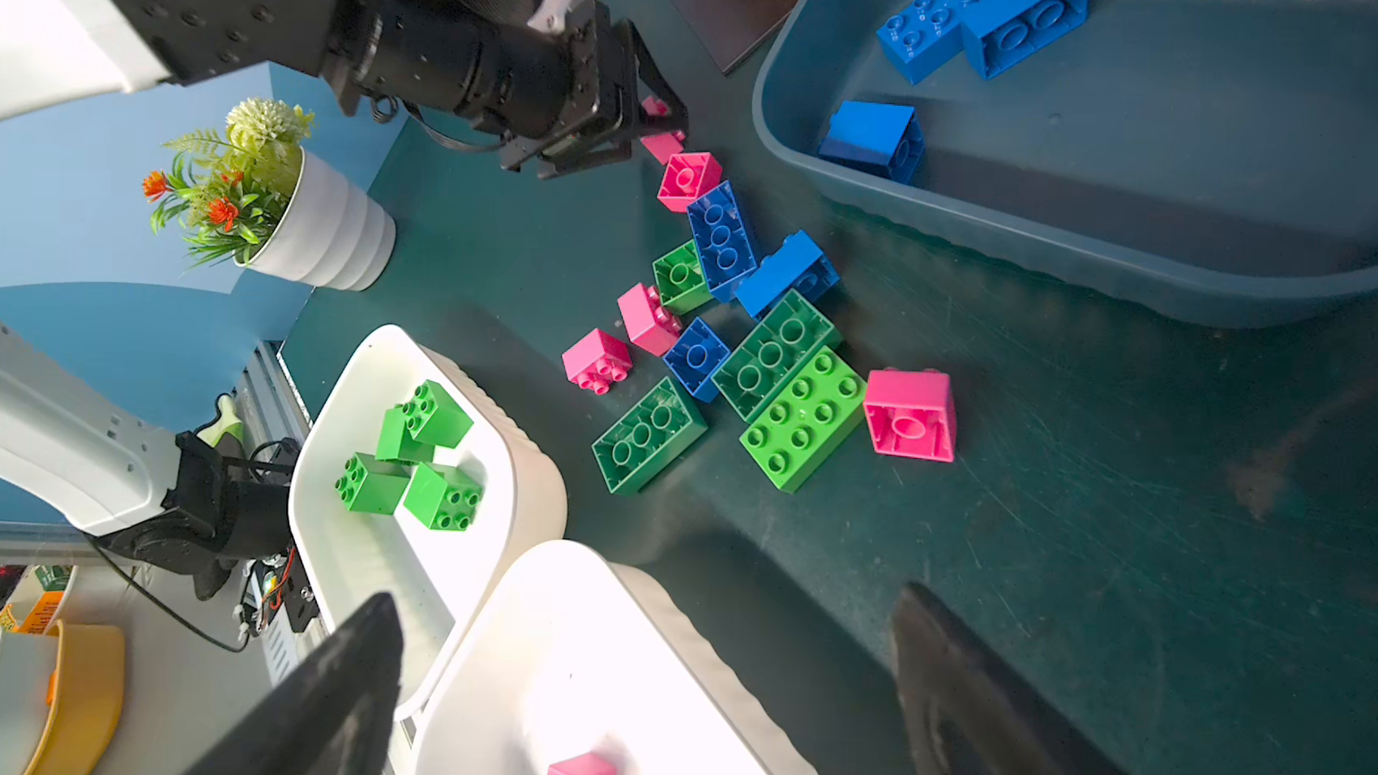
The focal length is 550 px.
Imagine showing someone this image flipped left-to-right; which object would they see farther right, the blue brick at (1037,6) or the green lego at (794,330)?
=> The green lego
Looking from the camera, where would a wedge on the green lego at (794,330) stop it from drifting sideways into the blue brick at (1037,6), right or left?
=> Right
If the small pink lego at (908,404) is the target, which direction of camera turn would correct the aim, right or left?
=> Right
Would the white flower pot at (330,246) take up more room on the table than the green lego at (794,330)?
=> Yes
Which has less clearance from the photo's top edge, the green lego at (794,330) or the blue brick at (1037,6)?
=> The blue brick
